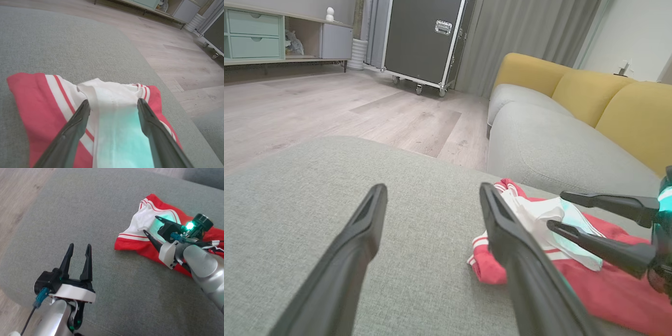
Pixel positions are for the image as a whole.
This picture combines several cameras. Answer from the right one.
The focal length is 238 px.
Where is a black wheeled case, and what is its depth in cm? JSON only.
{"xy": [421, 31], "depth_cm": 231.2}
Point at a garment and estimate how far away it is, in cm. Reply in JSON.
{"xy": [587, 287], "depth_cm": 22.0}
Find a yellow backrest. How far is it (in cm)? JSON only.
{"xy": [655, 113], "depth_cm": 100.5}
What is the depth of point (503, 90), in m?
2.096
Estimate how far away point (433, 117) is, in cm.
198.1
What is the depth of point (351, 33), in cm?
250.6
